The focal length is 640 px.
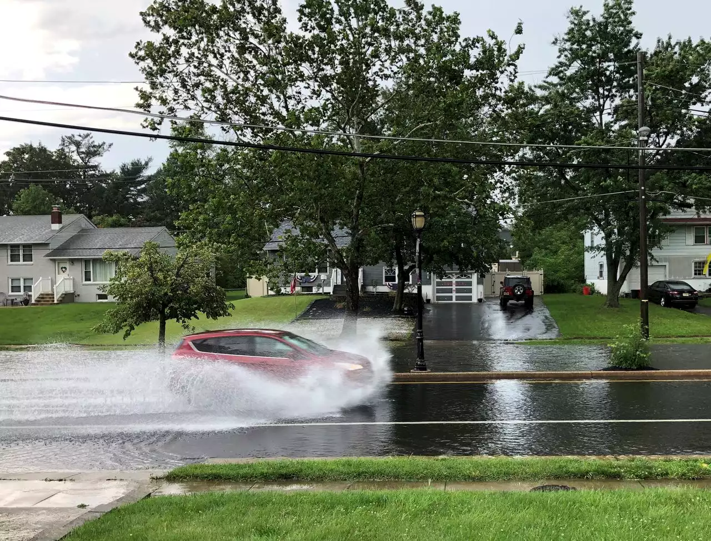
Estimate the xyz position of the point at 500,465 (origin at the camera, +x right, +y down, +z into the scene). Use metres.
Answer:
(1.76, 2.38, 7.76)

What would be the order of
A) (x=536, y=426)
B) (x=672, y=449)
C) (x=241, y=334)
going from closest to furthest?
(x=672, y=449), (x=536, y=426), (x=241, y=334)

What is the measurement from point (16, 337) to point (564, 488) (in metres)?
28.9

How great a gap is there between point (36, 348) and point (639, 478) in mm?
25423

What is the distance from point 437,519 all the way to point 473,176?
62.6 feet

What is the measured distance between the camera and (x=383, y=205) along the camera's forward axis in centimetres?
2434

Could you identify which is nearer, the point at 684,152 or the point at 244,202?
the point at 244,202

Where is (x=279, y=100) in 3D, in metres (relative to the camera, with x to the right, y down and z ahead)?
(-2.78, -6.20, 23.16)

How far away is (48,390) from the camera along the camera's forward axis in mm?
15500

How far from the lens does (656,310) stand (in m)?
32.4

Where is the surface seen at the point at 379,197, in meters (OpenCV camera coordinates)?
(0.92, -2.77, 24.23)

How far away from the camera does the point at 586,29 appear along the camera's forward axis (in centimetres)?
3147

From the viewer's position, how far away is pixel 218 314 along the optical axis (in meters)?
20.3

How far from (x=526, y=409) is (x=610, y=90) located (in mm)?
25689

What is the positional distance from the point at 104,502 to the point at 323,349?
7.87 m

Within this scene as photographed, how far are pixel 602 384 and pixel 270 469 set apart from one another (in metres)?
10.3

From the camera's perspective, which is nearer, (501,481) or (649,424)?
(501,481)

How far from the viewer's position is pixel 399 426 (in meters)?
10.9

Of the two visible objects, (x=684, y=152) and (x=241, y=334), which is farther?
(x=684, y=152)

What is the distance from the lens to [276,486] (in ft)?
23.9

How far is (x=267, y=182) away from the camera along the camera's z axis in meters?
22.6

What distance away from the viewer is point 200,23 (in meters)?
22.5

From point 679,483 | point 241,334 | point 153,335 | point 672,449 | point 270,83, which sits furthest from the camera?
point 153,335
